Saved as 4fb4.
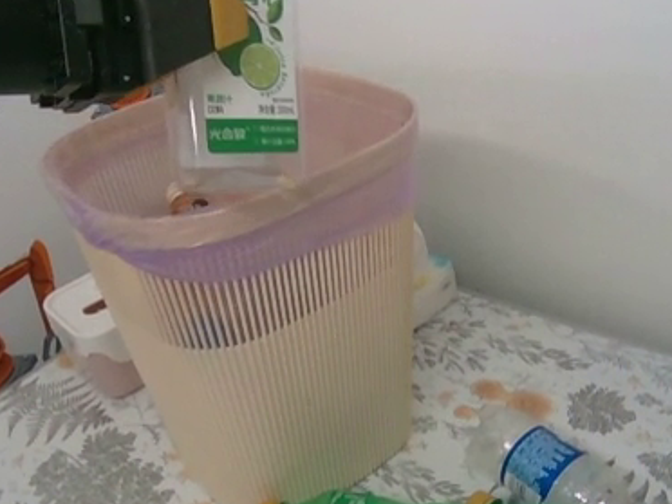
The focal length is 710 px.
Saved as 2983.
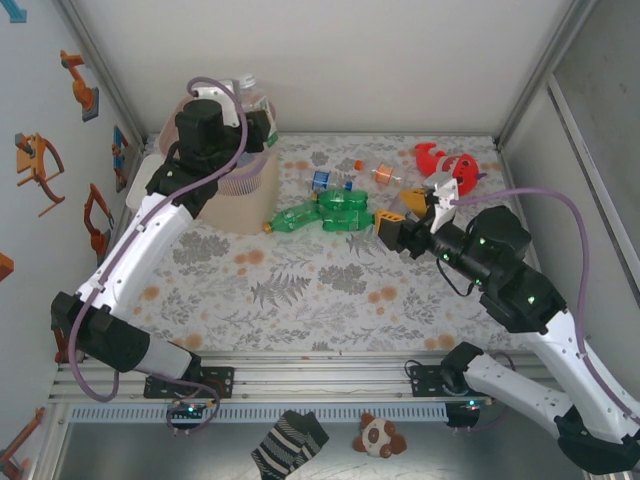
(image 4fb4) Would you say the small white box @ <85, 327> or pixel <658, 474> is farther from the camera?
small white box @ <85, 327>
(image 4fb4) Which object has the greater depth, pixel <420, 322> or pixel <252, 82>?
pixel <420, 322>
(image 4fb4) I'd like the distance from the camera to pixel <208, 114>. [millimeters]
360
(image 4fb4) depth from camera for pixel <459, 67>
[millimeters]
760
